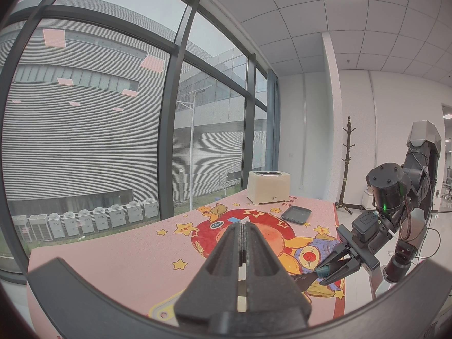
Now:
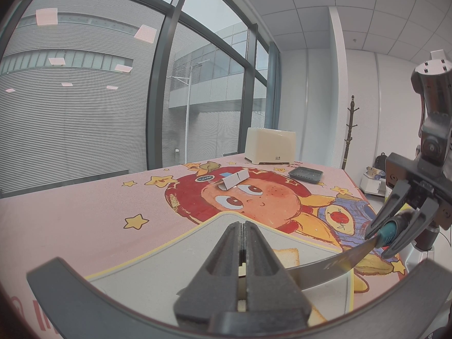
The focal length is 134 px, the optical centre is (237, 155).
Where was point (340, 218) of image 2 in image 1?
[310, 257]
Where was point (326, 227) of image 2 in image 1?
[297, 264]
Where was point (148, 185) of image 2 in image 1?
[177, 234]
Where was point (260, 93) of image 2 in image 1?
[261, 116]
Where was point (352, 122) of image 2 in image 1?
[350, 142]
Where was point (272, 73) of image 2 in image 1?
[271, 99]
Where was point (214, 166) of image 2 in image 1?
[222, 210]
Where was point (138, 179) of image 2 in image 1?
[167, 227]
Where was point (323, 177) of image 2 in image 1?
[310, 216]
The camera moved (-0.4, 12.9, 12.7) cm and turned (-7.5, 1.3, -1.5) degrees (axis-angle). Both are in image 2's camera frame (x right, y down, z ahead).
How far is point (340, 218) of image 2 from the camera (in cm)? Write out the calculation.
Same point in image 1: (310, 257)
Lens distortion: too large to triangulate
Depth ≈ 19.4 cm
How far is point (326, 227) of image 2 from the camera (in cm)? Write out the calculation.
Same point in image 1: (297, 264)
Lens distortion: too large to triangulate
Depth ≈ 17.6 cm
